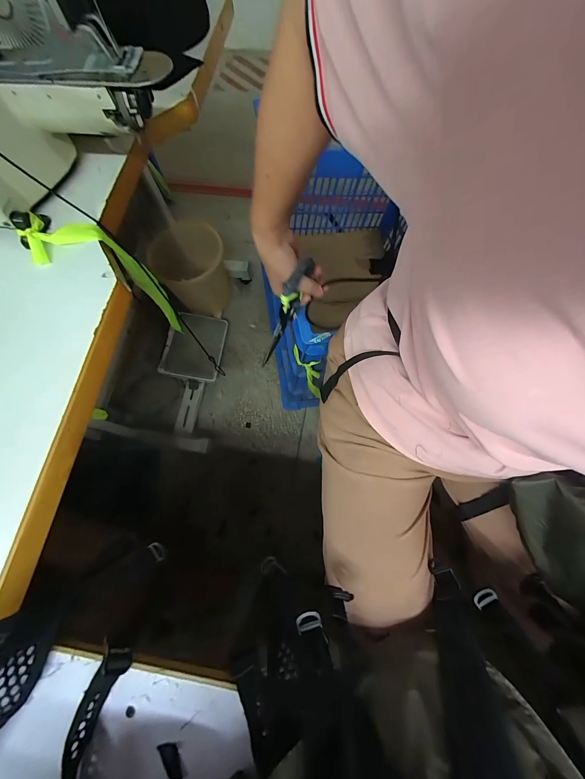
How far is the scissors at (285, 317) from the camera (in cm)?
45.9
